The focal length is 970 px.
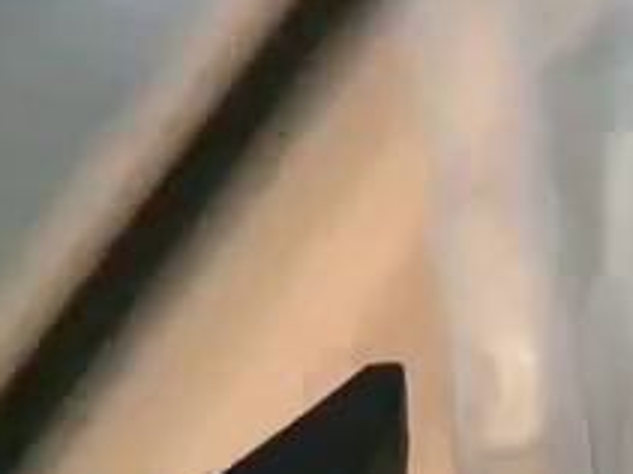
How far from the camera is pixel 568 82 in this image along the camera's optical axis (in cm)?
26.6

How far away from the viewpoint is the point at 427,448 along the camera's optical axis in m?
0.248

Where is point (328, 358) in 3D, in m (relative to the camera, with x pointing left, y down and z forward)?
(-0.004, 0.033, 0.263)

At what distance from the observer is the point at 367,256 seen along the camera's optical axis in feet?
0.871

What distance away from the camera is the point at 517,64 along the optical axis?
0.886 ft

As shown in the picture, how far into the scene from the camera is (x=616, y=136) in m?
0.260

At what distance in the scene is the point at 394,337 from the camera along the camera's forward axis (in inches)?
10.19

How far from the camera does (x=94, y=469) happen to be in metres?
0.267

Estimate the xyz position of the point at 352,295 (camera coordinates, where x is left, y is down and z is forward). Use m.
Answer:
(-0.011, 0.016, 0.264)

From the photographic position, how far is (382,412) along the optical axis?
0.092 meters

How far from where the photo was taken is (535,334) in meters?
0.252
